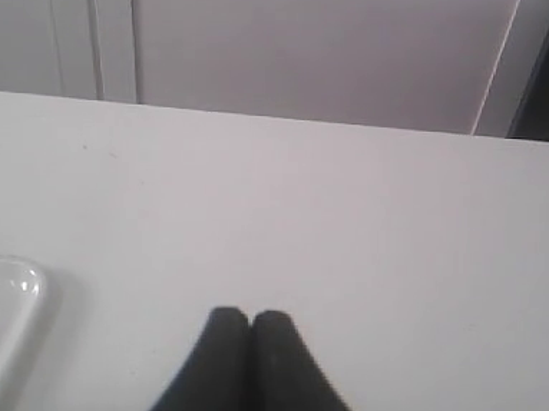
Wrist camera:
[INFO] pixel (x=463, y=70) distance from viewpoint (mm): 1099
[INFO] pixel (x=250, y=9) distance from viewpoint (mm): 1051
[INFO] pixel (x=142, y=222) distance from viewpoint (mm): 526
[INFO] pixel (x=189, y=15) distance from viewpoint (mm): 1064
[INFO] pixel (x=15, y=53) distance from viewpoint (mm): 1128
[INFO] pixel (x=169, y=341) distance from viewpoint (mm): 448
